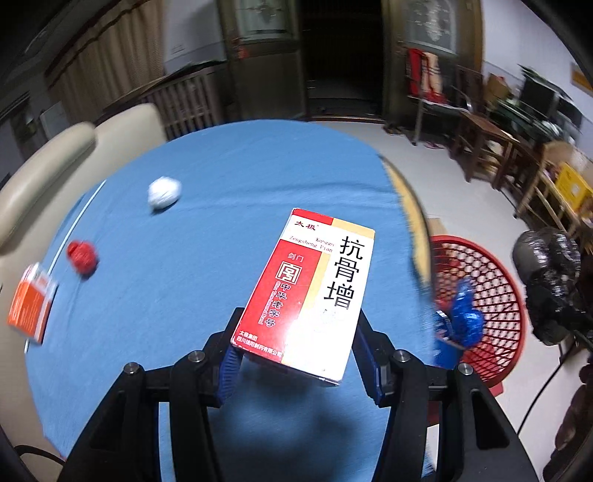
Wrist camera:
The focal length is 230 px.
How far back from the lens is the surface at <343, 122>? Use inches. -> 86.7
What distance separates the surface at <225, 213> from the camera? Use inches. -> 12.3
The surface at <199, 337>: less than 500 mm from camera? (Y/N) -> Y
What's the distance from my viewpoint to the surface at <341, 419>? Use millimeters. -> 143
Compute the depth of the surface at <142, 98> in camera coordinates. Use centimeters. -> 144.1
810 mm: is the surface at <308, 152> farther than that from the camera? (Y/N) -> N
